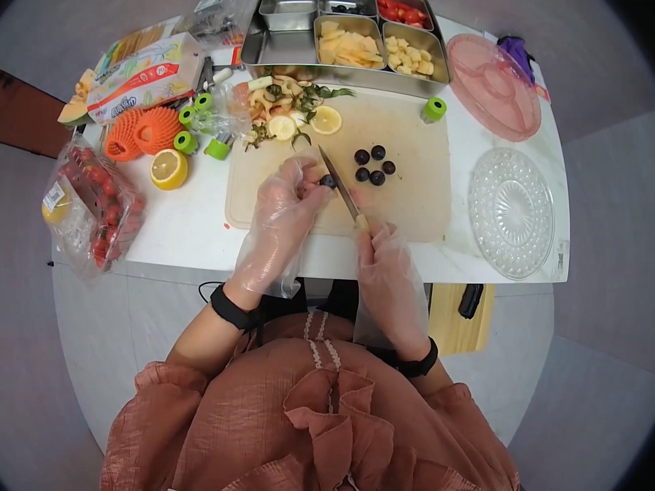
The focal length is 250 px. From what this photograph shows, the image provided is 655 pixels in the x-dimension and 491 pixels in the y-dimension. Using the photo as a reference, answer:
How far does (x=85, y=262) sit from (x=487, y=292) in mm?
960

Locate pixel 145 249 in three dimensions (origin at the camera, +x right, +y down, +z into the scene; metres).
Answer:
(-0.305, 0.005, 0.346)

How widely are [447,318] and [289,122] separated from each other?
2.143 ft

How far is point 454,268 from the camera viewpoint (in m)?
0.356

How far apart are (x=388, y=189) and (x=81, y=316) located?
5.013 ft

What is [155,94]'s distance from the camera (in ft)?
0.906

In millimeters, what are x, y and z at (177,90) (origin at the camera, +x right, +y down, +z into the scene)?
(-226, -245, 286)

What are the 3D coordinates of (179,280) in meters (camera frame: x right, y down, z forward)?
(-0.685, 0.163, 1.021)

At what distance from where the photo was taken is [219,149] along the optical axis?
32.4cm

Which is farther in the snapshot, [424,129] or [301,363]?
[424,129]

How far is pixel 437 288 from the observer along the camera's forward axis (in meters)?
0.659

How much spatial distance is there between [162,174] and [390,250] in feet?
1.050

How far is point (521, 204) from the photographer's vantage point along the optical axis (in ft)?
1.169

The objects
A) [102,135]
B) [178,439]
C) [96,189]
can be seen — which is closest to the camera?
[178,439]

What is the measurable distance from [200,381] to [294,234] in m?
0.211

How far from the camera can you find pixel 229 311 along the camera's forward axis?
277mm

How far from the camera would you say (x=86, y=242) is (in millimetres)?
244

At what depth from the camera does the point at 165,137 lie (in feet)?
0.937

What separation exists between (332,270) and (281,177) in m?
0.155

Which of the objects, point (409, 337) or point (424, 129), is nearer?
point (409, 337)

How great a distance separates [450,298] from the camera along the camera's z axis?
65.9cm

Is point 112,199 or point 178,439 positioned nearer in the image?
point 178,439

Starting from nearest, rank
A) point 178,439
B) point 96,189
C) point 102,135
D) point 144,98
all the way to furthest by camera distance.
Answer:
point 178,439, point 96,189, point 144,98, point 102,135
